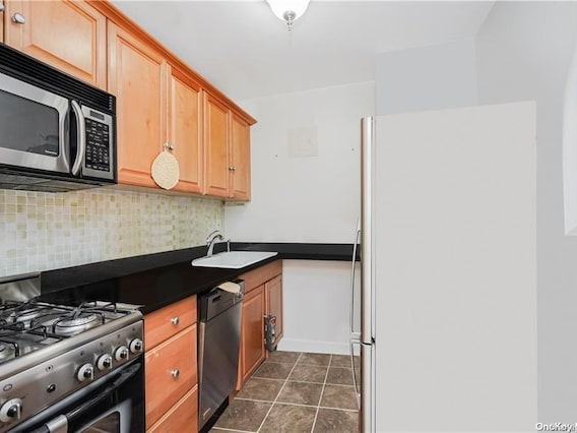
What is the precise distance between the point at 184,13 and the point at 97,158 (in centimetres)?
106

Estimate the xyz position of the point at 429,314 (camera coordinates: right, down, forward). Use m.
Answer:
(0.47, 0.33, 1.11)

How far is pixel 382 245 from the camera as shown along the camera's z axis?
1.15 metres

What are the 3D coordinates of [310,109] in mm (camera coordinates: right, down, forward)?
(194, -966, 2966)

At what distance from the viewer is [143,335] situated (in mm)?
1196

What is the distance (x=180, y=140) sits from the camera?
78.1 inches

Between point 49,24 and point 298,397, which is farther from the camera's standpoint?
point 298,397

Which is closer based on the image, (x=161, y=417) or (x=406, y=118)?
(x=406, y=118)

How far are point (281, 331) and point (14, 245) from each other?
2165mm

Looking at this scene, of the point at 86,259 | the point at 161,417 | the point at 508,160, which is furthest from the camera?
the point at 86,259

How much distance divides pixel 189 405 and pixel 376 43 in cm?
239

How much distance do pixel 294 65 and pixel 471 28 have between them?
1170 millimetres

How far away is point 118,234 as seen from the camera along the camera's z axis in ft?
6.22

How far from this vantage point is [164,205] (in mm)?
2312

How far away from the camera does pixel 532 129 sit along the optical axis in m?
1.05

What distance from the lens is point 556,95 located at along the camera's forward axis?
50.5 inches

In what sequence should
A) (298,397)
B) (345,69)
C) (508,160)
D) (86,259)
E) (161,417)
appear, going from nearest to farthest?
(508,160) → (161,417) → (86,259) → (298,397) → (345,69)

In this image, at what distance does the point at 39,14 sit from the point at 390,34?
186 centimetres

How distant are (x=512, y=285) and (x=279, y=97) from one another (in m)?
2.52

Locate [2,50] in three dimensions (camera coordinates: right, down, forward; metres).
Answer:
(-0.89, -0.52, 0.99)

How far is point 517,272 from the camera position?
1053 millimetres

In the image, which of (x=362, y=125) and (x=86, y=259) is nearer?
(x=362, y=125)

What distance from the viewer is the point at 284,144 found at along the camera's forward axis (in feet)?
9.99
